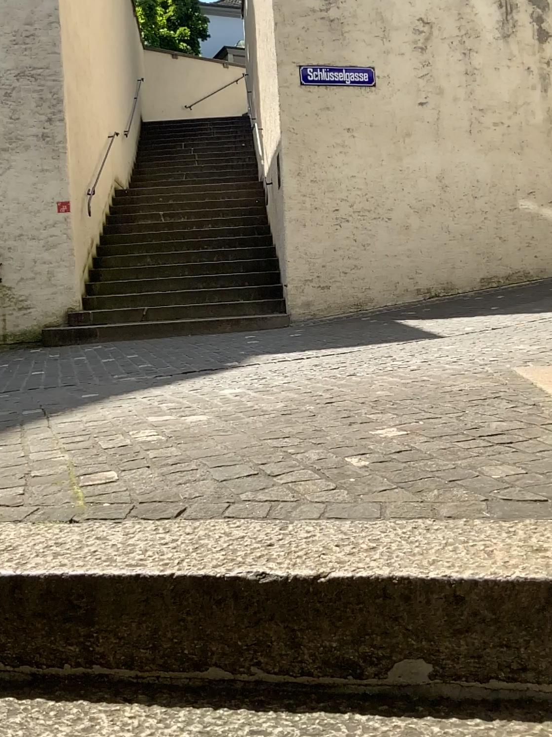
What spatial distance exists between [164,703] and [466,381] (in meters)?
2.22

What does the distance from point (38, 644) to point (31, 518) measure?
35cm

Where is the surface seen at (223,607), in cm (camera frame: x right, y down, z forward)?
(-9, 39, 131)

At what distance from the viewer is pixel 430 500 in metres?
1.64

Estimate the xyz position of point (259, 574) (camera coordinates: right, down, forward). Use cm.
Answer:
(-3, 34, 131)

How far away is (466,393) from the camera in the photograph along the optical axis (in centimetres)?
295

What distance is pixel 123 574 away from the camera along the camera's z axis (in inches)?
52.6

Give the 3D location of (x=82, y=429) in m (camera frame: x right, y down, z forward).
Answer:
(-0.63, 0.20, 2.58)

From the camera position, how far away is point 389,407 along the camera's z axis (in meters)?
2.72

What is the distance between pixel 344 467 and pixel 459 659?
28.4 inches

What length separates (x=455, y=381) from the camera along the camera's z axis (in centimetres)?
324

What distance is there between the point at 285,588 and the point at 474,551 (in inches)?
12.7

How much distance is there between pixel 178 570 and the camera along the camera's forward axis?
1.33 meters

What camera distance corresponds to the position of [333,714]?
1.21 metres

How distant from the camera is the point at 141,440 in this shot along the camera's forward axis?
2.36 metres

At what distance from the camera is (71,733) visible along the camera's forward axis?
119 cm
